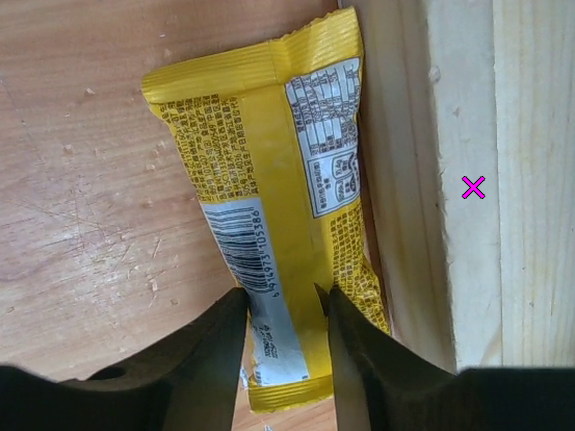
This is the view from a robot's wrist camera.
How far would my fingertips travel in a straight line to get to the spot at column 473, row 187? 77 millimetres
